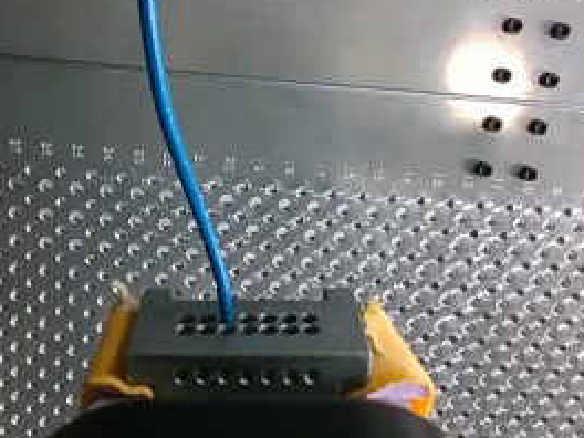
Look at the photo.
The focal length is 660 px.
If I'm looking through this camera, how far away is point <498, 279>? Answer in millimetres.
479 mm.
How far does the camera sit from point <582, 339>? Answer in millimetres.
499 mm.
Please estimate how far point <498, 279> lies from point <582, 339>. Answer in millimetres.
81 mm
